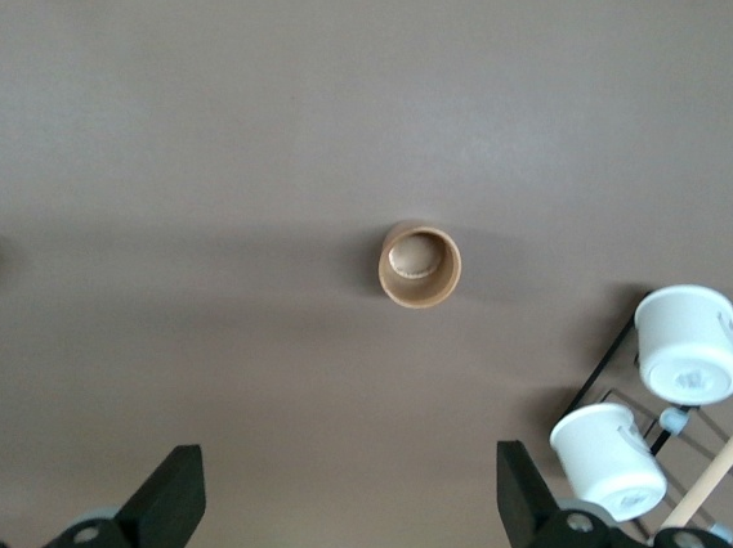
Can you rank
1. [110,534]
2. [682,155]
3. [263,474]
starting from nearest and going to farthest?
[110,534] < [682,155] < [263,474]

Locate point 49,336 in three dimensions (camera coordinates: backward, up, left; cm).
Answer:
(-65.8, -8.1, 41.0)

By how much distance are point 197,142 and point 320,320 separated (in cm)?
26.1

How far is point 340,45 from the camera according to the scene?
566 mm

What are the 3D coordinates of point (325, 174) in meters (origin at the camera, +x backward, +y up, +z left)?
(-0.595, 0.119, 0.049)

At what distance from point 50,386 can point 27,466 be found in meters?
0.127

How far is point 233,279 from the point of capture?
62.7 centimetres

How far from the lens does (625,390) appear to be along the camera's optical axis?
62.0cm

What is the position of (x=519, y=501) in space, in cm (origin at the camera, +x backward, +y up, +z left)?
(-12.1, -5.6, -3.8)

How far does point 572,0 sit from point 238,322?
54.5cm

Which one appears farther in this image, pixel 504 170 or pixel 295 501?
pixel 295 501

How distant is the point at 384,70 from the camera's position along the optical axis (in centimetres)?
56.8

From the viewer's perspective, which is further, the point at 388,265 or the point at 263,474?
the point at 263,474

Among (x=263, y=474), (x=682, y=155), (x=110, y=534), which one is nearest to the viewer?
(x=110, y=534)

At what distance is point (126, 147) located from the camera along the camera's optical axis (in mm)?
602

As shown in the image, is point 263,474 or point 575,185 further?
point 263,474

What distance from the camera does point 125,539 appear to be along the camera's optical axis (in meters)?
0.108

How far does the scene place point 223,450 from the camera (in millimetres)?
675

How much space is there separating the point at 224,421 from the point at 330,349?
0.175m

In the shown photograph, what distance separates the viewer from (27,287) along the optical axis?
0.645 m

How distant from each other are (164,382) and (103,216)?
8.83 inches

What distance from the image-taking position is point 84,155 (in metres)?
0.607

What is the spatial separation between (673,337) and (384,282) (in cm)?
29.2
